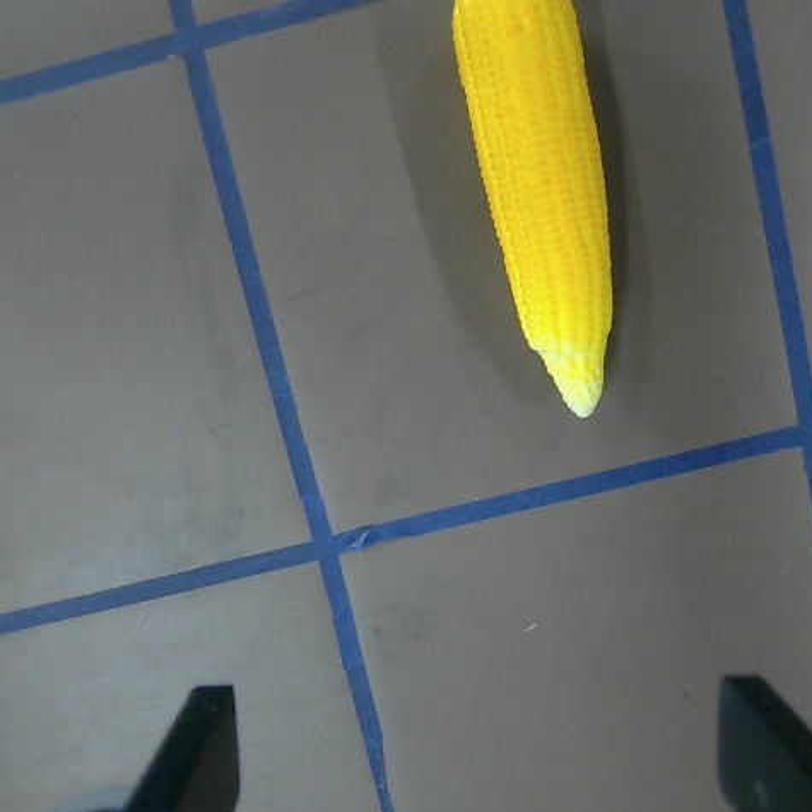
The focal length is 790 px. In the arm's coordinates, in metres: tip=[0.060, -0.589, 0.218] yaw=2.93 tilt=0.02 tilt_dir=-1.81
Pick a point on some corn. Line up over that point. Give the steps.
Corn: at (518, 47)
Spot straight below the gripper: (443, 497)
Error right in the image ≈ 0.031 m
Error up in the image ≈ 0.185 m
Image right, in the arm's axes = (cos(yaw), sin(yaw)) = (cos(2.93), sin(2.93)) = (-0.978, 0.210)
Image up, in the arm's axes = (-sin(yaw), cos(yaw)) = (-0.210, -0.978)
Move = error right * image right + error up * image up = 0.031 * (-0.978, 0.210) + 0.185 * (-0.210, -0.978) = (-0.069, -0.174) m
New position = tip + move = (0.060, -0.589) + (-0.069, -0.174) = (-0.009, -0.763) m
Length of the move = sqrt((-0.069)^2 + (-0.174)^2) = 0.187 m
Already lined up (within 0.02 m)? 0.187 >= 0.02, so no
